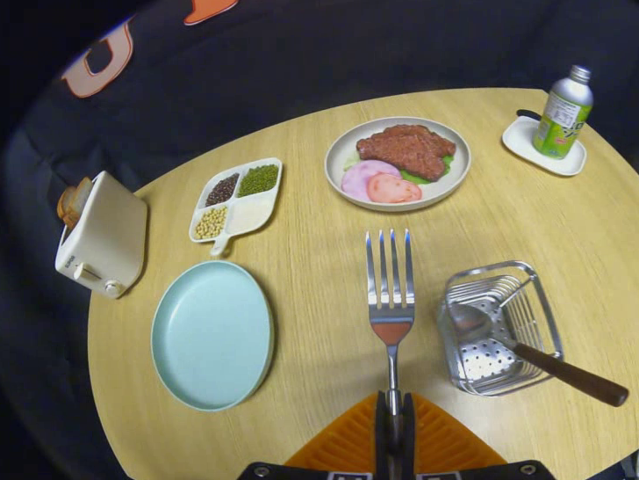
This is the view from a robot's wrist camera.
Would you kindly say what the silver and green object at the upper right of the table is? It is a bottle with a silver top and a green label.
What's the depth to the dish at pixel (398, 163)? Roughly 36.2 cm.
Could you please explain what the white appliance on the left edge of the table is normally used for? It is a toaster, normally used for toasting slices of bread.
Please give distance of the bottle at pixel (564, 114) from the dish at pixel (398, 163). Roughly 26.2 cm.
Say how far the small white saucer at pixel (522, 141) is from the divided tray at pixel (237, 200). Roughly 46.6 cm.
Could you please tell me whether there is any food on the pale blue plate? No, the pale blue plate is empty.
